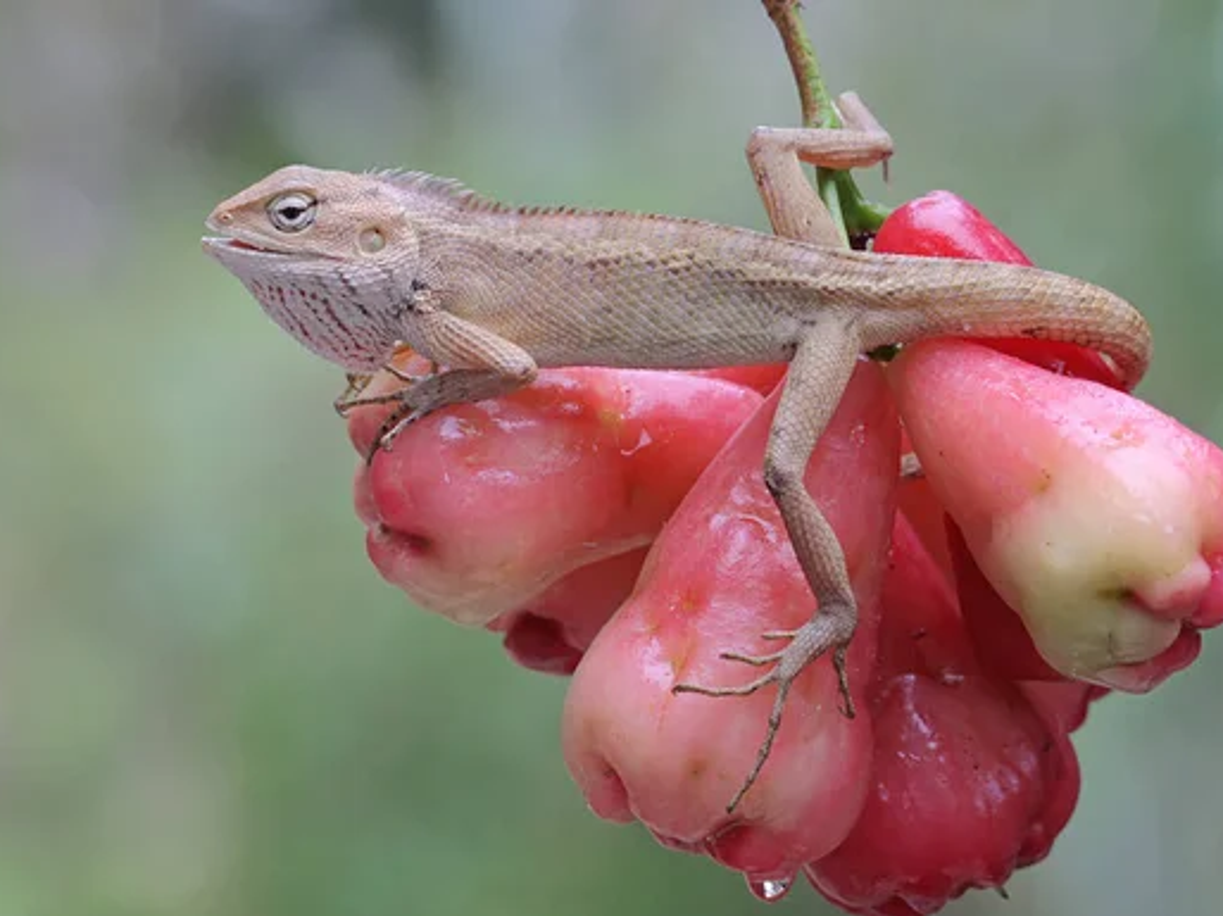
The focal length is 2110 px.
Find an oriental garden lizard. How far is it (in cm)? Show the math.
Location: (641, 315)
Edges: (205, 243), (1133, 379)
Span in pixels = √((1133 − 205)² + (379 − 243)²) = 938 px
Real span ≈ 10.5 cm
Distance = focal length × real span / span in pixels = 2110 × 10.5 / 938 = 23.6 cm
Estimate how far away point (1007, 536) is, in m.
0.216
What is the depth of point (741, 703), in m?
0.218
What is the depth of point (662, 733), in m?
0.216
